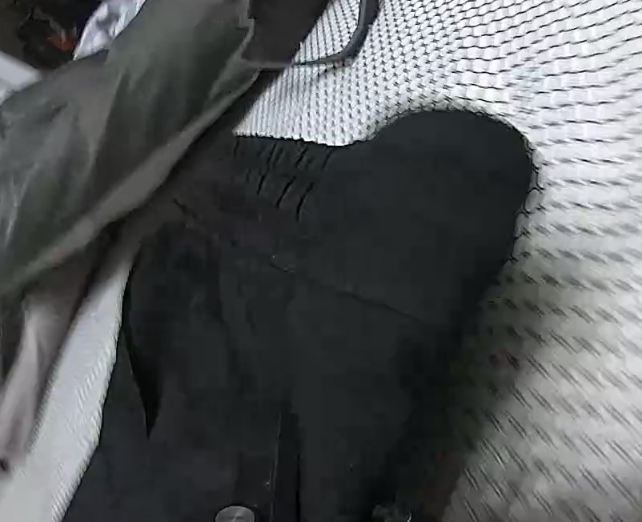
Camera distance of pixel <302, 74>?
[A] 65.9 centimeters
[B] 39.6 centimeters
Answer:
[B]
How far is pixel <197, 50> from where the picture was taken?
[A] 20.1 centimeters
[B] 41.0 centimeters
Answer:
[B]
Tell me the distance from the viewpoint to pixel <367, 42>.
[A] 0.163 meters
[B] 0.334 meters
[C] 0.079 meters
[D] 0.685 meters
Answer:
[B]
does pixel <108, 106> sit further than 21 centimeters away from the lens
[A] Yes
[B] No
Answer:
[A]
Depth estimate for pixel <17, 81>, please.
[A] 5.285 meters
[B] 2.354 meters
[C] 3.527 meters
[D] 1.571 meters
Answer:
[D]
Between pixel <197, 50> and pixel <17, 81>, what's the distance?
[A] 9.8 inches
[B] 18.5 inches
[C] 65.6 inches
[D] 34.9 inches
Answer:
[C]
